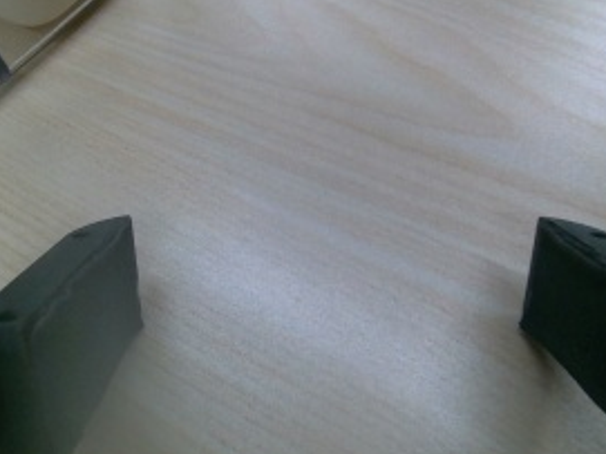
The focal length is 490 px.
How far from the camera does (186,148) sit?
0.15 metres

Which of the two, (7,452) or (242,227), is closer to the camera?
(7,452)

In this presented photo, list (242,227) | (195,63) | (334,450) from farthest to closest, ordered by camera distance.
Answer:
(195,63), (242,227), (334,450)

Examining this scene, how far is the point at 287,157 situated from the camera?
0.498 feet

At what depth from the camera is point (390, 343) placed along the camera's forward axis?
12.4cm

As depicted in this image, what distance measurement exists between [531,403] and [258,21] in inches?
6.01

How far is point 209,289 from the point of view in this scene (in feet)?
0.44

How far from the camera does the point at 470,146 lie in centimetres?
15.1

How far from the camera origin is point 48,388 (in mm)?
68

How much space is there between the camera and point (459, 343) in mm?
124

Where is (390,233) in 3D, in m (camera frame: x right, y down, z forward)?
(0.024, 0.002, 0.138)

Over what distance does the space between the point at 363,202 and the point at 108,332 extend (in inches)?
3.20

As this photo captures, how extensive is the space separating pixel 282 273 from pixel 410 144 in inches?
2.28

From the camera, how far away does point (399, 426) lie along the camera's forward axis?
0.379 feet

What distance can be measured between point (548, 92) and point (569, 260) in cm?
9.5

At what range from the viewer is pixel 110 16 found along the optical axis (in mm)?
186

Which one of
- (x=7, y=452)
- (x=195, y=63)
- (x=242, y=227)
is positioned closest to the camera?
(x=7, y=452)

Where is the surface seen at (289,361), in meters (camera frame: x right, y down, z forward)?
(-0.003, 0.034, 0.123)

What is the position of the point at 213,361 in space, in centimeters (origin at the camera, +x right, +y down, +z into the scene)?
(-2.3, 3.4, 12.4)

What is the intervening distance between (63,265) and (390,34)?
5.57 inches

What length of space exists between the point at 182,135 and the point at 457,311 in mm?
100

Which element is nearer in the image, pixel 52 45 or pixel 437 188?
pixel 437 188

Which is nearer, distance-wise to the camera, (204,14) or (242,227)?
(242,227)
